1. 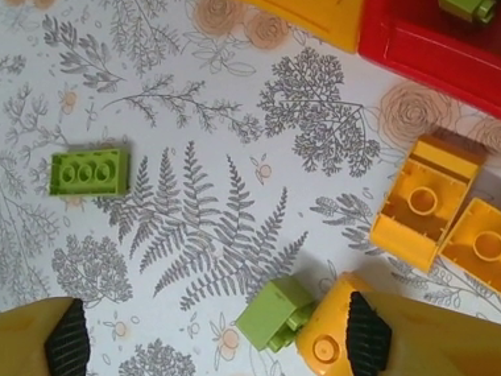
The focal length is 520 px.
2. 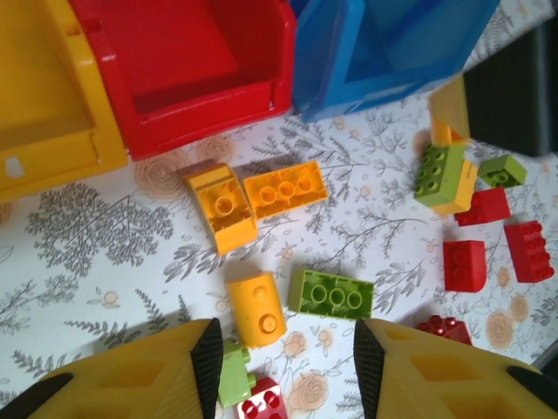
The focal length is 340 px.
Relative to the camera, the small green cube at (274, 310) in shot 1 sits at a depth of 26 centimetres.
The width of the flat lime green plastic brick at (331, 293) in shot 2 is 3 centimetres.
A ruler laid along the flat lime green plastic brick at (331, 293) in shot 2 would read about 7 centimetres.
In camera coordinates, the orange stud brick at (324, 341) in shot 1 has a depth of 24 centimetres.
